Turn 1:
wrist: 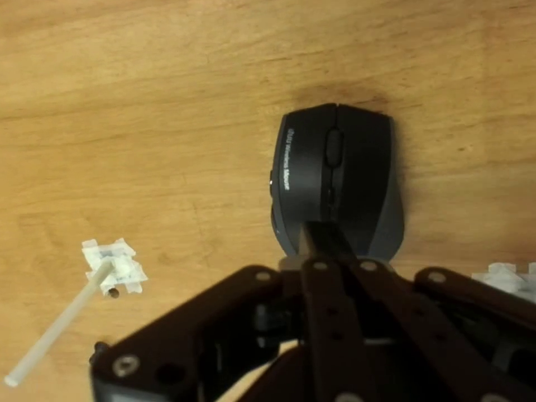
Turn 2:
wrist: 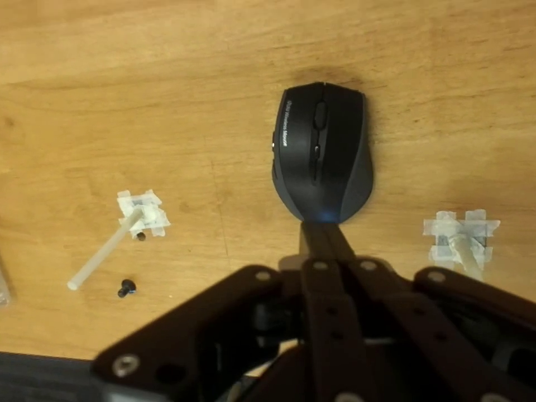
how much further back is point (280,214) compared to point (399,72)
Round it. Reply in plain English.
It's 6 centimetres deeper.
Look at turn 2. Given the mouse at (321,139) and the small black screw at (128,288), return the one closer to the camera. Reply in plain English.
The mouse is closer.
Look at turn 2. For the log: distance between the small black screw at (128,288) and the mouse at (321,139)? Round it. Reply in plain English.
roughly 24 centimetres
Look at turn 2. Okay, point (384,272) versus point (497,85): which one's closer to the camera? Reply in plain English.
I'd say point (384,272).
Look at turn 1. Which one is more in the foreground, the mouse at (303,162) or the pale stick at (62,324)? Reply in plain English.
The mouse, by the look of it.
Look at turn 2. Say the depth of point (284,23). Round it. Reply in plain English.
About 28 centimetres from the camera.
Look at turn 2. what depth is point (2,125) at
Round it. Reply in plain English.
Approximately 36 centimetres.
